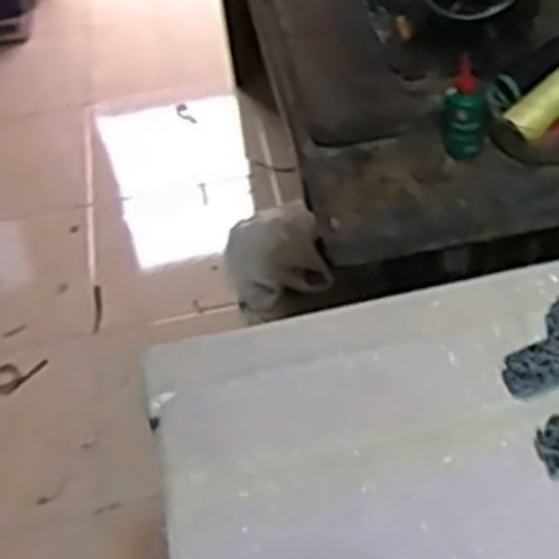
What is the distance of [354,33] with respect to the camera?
1241 mm

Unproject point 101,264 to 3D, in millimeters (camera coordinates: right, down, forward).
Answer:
(-357, -33, 2092)

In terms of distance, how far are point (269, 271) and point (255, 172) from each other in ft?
1.695

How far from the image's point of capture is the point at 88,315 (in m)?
2.017

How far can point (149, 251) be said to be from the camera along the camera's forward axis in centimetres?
225.4

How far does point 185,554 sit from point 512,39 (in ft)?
2.227

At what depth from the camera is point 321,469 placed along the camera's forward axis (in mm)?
806

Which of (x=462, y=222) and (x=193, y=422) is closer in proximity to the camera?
(x=193, y=422)

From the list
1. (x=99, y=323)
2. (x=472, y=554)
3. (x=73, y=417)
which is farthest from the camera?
(x=99, y=323)

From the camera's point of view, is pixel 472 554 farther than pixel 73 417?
No

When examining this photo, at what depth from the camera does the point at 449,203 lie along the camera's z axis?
1032mm

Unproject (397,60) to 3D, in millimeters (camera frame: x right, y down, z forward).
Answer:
(141, -261, 1185)

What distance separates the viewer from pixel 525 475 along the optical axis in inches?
30.75

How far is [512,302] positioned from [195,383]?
286 mm

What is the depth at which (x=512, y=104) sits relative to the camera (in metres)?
1.057

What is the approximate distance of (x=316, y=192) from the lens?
1090 millimetres

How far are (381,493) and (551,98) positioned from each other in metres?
0.488

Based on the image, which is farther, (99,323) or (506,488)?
(99,323)

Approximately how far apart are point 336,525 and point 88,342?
4.090ft

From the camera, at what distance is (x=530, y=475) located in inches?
30.75

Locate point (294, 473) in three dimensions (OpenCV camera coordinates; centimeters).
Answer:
(1.3, 15.0, 80.3)

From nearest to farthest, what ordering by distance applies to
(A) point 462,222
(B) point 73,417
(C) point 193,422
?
(C) point 193,422
(A) point 462,222
(B) point 73,417

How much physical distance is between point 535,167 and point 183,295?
1.072 m
